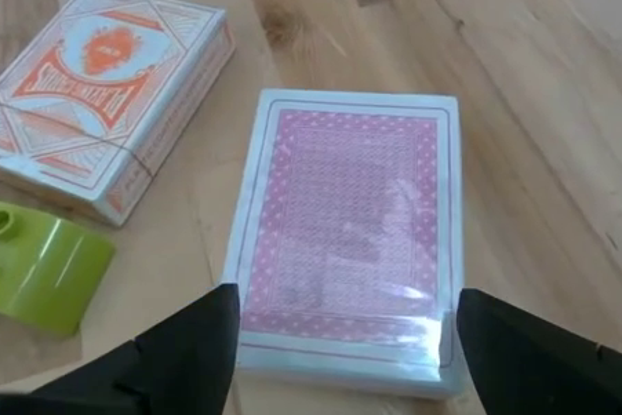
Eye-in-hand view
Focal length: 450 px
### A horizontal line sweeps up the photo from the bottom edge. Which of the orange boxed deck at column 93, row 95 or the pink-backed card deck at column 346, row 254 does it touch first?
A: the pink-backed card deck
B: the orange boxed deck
A

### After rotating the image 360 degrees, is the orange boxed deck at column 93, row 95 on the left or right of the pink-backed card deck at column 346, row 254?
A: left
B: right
A

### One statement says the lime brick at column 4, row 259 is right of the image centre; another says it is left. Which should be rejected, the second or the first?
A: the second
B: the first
B

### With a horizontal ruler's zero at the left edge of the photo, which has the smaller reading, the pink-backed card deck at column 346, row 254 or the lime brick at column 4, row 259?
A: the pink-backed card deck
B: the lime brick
B

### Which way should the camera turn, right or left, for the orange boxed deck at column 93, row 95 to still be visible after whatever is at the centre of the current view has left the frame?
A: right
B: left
B

